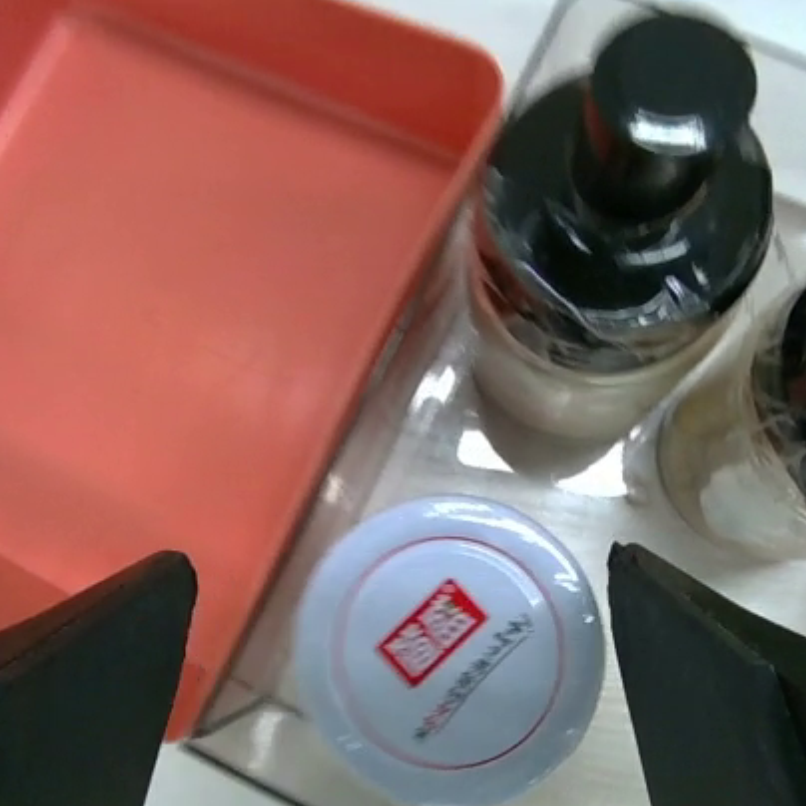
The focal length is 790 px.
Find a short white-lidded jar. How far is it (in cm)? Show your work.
Pixel: (447, 647)
Edges: (340, 541), (560, 761)
Size in pixels = √((560 - 340)² + (761 - 541)²) = 311 px
Actual size ≈ 6.0 cm
Depth = focal length × actual size / size in pixels = 790 × 6.0 / 311 = 15.2 cm
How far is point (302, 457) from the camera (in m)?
0.258
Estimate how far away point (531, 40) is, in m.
0.274
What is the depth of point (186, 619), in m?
0.148
